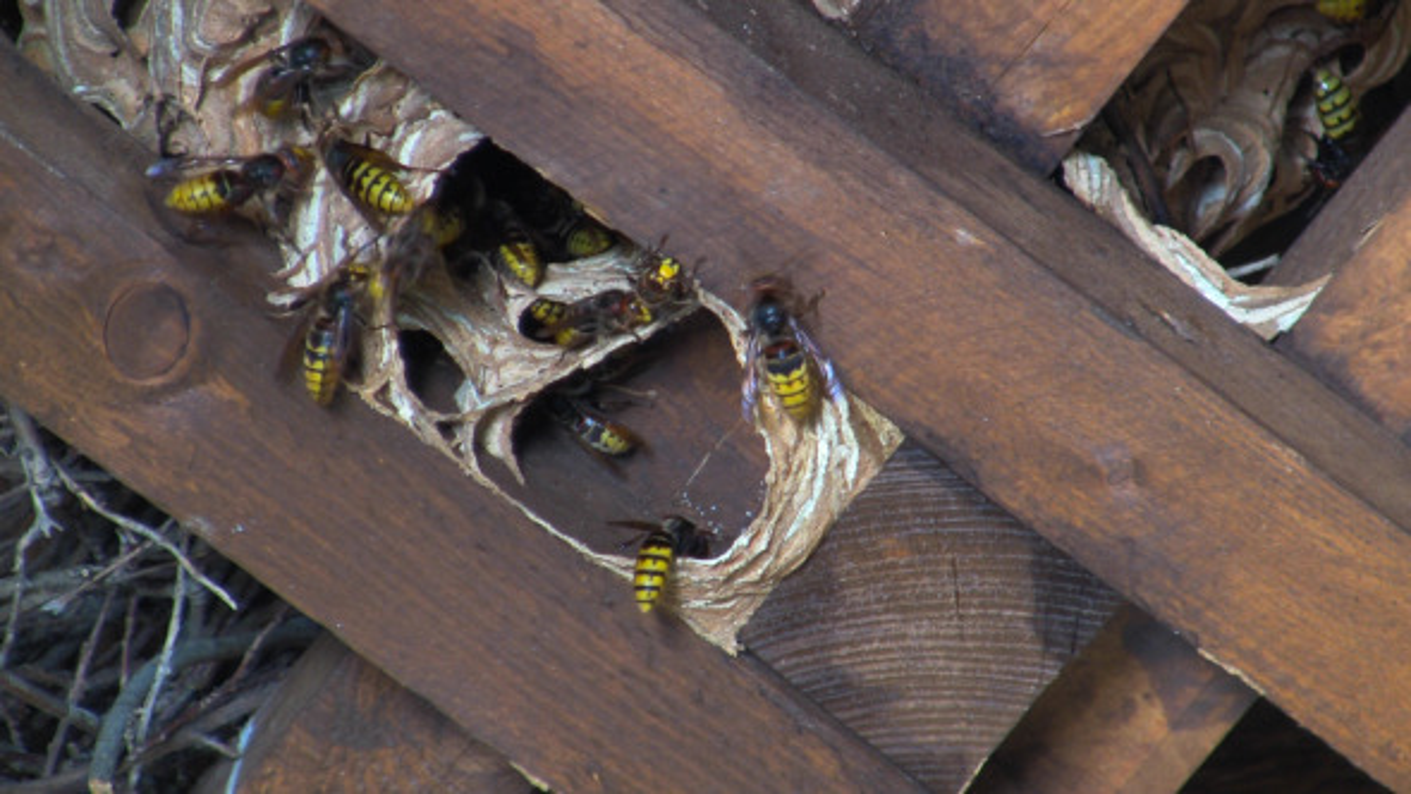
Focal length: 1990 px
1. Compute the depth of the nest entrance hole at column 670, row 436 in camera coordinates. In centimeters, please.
That's 34.4 cm.
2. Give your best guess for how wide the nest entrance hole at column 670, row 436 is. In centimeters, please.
Looks like 3.8 cm.
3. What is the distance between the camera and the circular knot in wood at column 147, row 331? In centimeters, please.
Close to 30.2 cm.
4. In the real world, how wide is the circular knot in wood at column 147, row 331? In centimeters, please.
The circular knot in wood at column 147, row 331: about 1.3 cm.
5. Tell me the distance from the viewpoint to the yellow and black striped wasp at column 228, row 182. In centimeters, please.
Roughly 31.0 cm.
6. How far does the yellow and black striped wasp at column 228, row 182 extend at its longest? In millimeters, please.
It measures roughly 26 mm.
